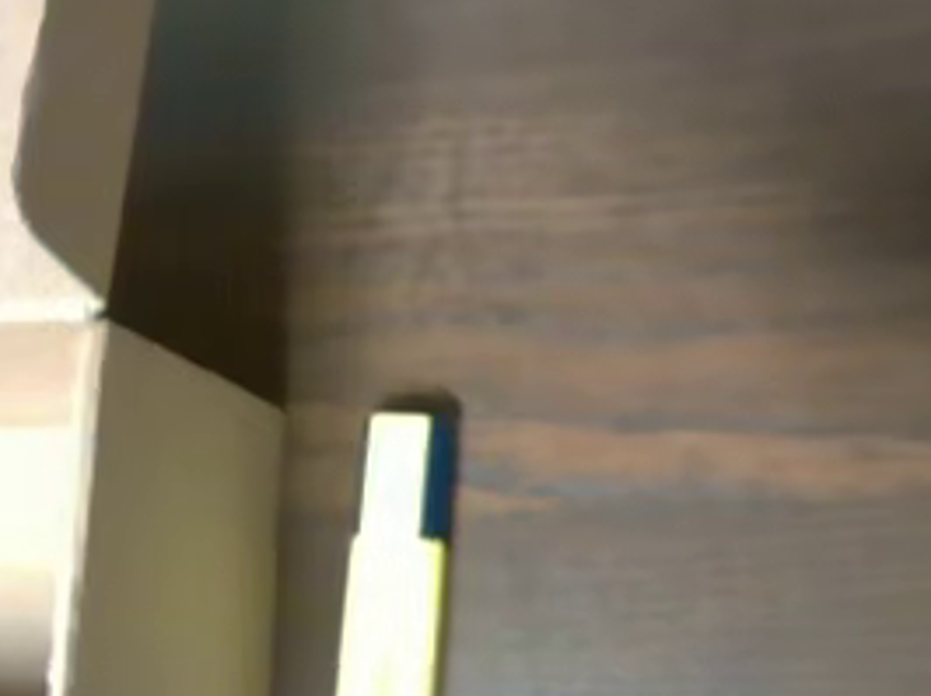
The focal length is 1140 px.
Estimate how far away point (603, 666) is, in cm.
30.2
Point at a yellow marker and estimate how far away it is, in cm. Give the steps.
Pixel: (393, 585)
Endpoints: (344, 625), (438, 633)
Size in pixels = √((438 − 344)² + (633 − 625)²) = 94 px
Actual size ≈ 2.5 cm
Depth = focal length × actual size / size in pixels = 1140 × 2.5 / 94 = 30.3 cm
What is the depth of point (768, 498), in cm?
29.9
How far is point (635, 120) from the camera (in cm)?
31.7
